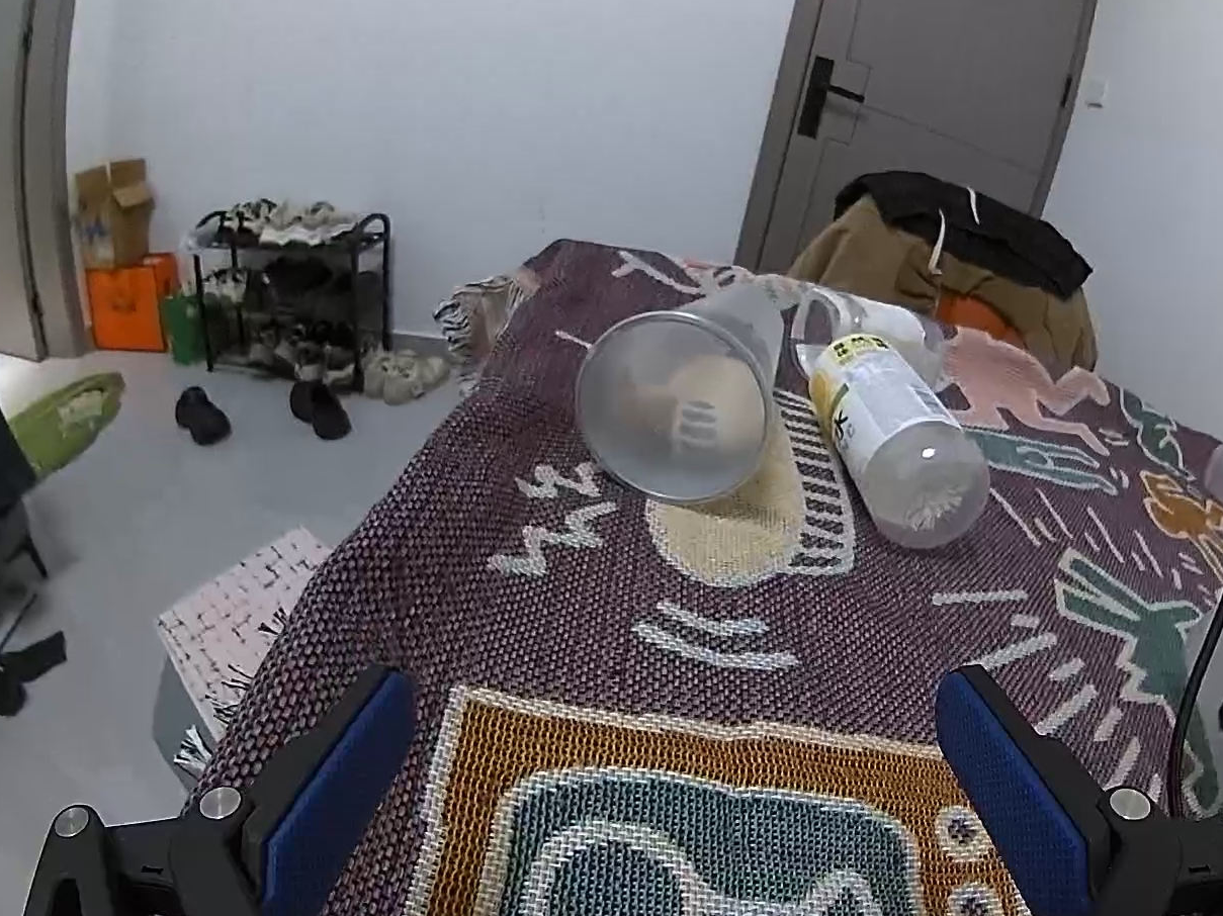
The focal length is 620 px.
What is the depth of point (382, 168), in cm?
150.3
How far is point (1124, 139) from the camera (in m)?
1.124
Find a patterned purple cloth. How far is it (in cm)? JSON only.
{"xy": [512, 571], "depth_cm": 22.3}
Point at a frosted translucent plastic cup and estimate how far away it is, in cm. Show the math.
Position in the image: (675, 389)
Edge pixels: (661, 310), (718, 497)
Apparent size = √((718 − 661)² + (497 − 310)²) = 195 px
Actual size ≈ 8.6 cm
Depth = focal length × actual size ÷ apparent size = 620 × 8.6 ÷ 195 = 27.3 cm
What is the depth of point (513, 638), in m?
0.202
